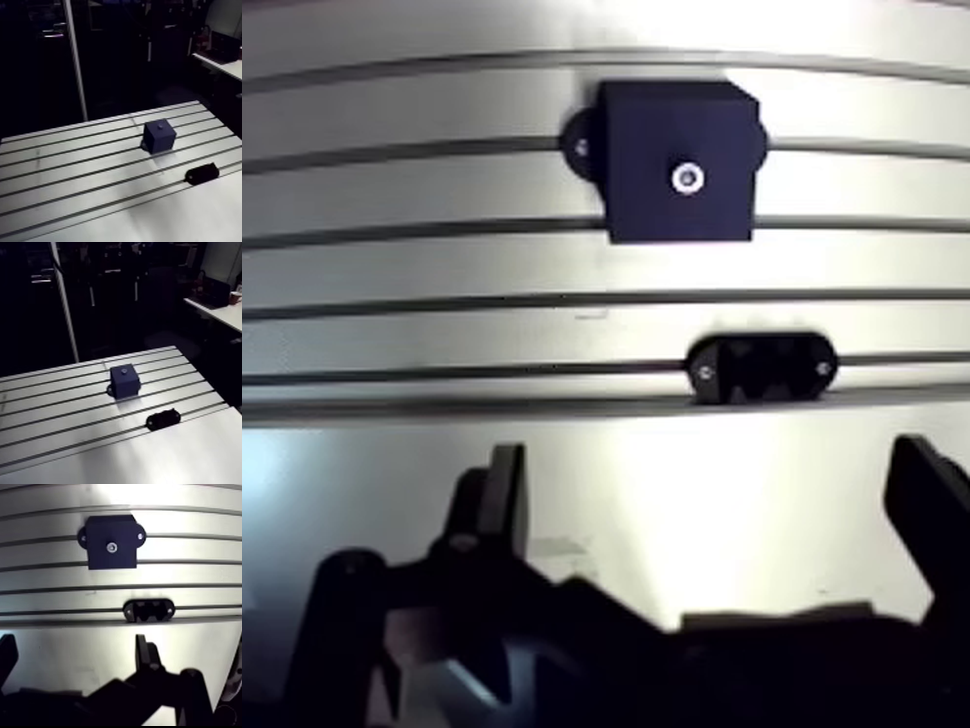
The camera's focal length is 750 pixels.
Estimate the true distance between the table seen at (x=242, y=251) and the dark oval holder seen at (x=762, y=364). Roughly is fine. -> Roughly 34 cm.
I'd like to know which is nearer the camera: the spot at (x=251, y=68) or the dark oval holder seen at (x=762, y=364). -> The spot at (x=251, y=68).
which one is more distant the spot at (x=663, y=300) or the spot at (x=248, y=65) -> The spot at (x=663, y=300).
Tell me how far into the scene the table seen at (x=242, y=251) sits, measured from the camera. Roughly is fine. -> Roughly 43 cm.
